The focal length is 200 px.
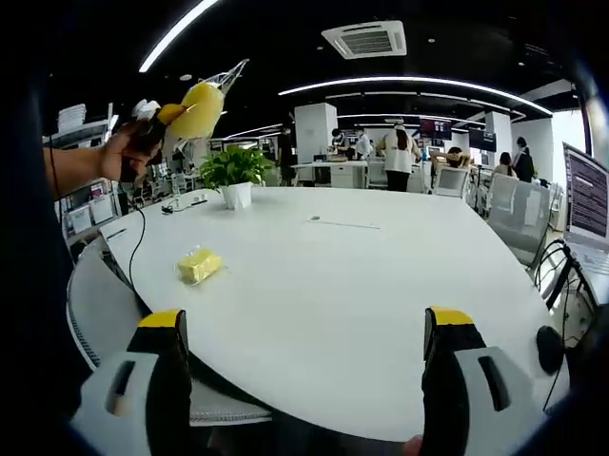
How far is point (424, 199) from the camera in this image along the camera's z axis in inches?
39.85

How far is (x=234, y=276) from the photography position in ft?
1.371

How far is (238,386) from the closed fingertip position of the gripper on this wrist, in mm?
177

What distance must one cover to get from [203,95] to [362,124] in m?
6.679

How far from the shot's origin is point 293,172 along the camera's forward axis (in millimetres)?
4187

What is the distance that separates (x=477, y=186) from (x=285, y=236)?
2939mm

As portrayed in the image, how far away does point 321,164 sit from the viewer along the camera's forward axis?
349.8cm

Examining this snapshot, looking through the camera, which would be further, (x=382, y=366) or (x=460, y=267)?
(x=460, y=267)

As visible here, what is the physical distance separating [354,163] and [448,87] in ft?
10.743

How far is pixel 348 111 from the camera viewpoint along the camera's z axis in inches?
220.80

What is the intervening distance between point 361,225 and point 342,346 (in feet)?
1.591

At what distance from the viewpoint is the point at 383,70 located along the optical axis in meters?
2.833

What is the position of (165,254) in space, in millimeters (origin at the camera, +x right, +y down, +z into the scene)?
(-462, 95, 534)

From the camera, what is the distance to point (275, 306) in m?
0.328

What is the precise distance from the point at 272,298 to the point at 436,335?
1.038ft

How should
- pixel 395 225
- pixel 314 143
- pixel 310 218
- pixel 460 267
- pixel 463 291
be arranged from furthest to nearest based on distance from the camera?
pixel 314 143 > pixel 310 218 > pixel 395 225 > pixel 460 267 > pixel 463 291

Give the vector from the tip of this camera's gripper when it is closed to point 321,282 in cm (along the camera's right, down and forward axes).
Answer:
(1.8, 5.9, 26.0)

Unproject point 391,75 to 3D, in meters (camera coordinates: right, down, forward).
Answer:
(1.634, -2.878, 2.796)

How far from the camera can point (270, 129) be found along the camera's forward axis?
5.526 m

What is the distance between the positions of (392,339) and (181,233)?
80.2 centimetres

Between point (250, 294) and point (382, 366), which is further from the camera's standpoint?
point (250, 294)

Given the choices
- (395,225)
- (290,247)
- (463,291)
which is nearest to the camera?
(463,291)

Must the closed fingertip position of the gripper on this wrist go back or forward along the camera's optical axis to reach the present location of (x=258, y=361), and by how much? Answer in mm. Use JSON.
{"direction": "forward", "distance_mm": 88}

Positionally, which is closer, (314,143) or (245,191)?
(245,191)

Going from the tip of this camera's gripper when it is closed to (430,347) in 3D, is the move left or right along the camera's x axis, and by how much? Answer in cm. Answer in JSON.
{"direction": "right", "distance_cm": 4.8}

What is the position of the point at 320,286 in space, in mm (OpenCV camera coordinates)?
(27, 119, 376)

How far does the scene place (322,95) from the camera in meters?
4.640
